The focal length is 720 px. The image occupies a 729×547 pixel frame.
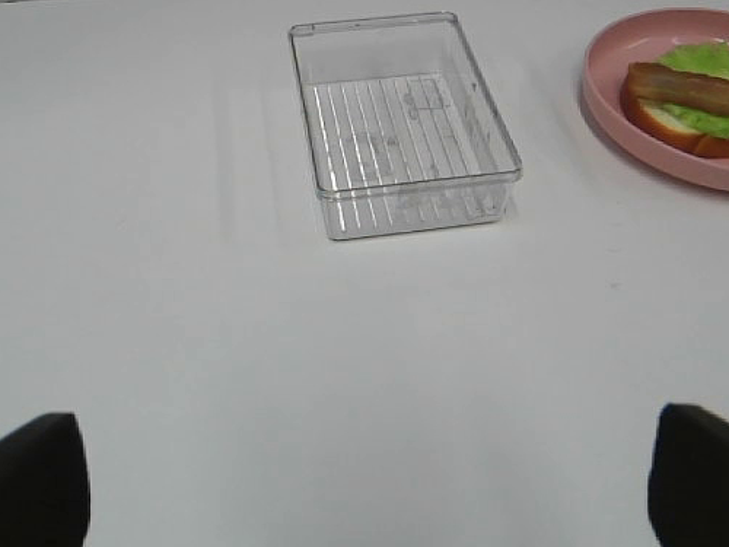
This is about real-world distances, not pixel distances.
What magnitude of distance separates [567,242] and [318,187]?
0.561 feet

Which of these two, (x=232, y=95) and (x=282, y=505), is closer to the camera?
(x=282, y=505)

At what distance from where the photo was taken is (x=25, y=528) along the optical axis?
0.100 metres

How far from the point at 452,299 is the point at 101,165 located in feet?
0.896

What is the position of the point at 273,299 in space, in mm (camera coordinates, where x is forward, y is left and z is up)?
(447, 57, -16)

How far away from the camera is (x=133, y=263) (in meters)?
0.465

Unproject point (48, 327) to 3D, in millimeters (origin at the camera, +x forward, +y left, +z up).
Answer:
(431, 187, -32)

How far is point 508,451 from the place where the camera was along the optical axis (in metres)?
0.382

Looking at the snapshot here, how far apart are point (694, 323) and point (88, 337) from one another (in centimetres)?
36.3

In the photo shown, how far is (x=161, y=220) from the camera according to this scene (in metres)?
0.489

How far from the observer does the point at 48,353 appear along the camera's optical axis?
41.9 cm

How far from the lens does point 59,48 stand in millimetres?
617

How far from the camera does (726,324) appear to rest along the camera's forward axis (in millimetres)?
438

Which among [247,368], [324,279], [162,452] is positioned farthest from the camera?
[324,279]

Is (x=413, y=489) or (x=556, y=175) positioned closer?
(x=413, y=489)

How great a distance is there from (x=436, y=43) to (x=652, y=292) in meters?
0.265

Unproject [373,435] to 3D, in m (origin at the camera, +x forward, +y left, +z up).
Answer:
(0.388, -0.005, -0.087)

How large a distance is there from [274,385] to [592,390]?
0.179m

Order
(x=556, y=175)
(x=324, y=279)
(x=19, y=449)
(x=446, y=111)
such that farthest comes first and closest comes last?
(x=446, y=111), (x=556, y=175), (x=324, y=279), (x=19, y=449)

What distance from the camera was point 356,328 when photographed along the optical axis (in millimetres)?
433

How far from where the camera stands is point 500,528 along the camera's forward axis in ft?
1.167

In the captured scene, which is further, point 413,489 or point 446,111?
point 446,111

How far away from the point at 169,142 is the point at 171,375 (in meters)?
0.207
